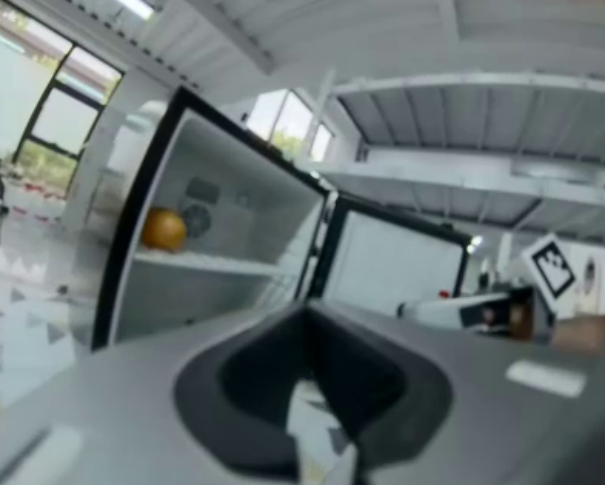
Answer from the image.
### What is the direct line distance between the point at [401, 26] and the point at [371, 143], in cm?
about 106.0 cm

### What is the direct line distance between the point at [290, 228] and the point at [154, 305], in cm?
about 35.1 cm

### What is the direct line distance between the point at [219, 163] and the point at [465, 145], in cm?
about 132.9 cm

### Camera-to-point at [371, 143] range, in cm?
about 144.0 cm

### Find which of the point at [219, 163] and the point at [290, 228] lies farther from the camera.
the point at [290, 228]

